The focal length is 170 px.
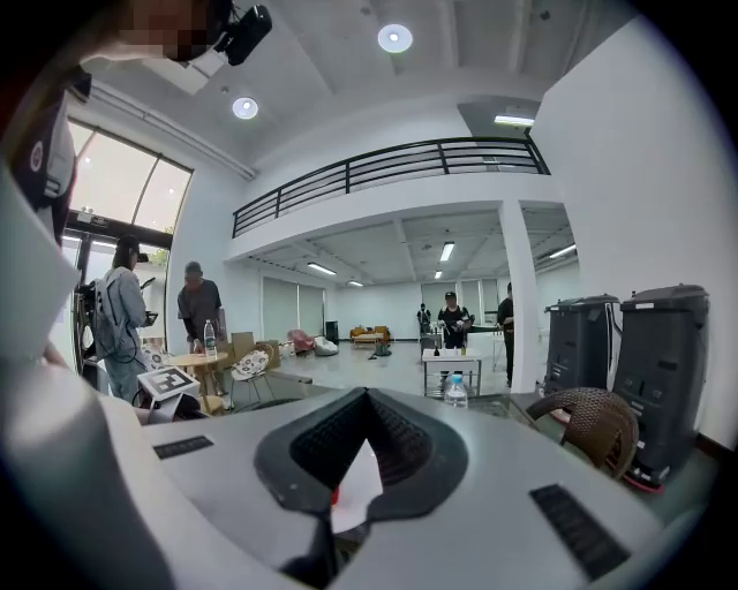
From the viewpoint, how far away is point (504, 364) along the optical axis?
296.4 centimetres

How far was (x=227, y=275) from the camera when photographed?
10.238ft

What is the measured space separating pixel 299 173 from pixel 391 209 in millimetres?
2201

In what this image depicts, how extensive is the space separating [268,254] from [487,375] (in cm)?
513.4

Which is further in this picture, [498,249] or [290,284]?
[290,284]

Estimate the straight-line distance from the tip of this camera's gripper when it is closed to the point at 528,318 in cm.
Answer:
217.1

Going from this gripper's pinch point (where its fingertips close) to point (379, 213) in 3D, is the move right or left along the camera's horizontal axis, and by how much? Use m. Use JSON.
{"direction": "right", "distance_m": 0.140}

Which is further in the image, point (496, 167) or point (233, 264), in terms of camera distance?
point (233, 264)

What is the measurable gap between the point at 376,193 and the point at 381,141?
128.8 cm

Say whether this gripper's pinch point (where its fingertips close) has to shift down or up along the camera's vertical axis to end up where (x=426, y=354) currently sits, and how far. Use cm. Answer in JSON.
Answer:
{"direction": "down", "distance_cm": 58.5}

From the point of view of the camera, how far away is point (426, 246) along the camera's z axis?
2979 mm

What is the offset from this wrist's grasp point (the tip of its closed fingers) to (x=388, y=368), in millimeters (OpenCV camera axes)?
(417, 1418, 3578)

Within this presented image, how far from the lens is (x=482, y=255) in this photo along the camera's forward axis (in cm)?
395.1

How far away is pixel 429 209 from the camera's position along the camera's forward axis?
1959mm

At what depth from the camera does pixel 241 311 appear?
3444 mm

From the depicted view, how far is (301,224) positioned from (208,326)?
1882 millimetres

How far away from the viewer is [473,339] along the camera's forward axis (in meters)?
3.989

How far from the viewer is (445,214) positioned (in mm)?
2434

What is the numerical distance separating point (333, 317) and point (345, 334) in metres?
0.780

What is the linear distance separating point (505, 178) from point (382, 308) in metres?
4.946

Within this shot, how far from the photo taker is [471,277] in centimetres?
541.0

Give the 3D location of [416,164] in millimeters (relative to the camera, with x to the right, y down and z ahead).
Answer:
(690, -1999, 2106)

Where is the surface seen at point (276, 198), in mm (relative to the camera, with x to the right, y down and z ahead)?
(-1756, -1939, 2781)

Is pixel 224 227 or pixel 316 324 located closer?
pixel 224 227

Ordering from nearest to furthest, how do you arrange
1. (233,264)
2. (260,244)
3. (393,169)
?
(393,169), (260,244), (233,264)

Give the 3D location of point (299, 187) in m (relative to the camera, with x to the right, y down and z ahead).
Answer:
(-1.228, -2.004, 2.615)

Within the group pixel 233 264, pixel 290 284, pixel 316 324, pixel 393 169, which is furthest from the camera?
pixel 316 324
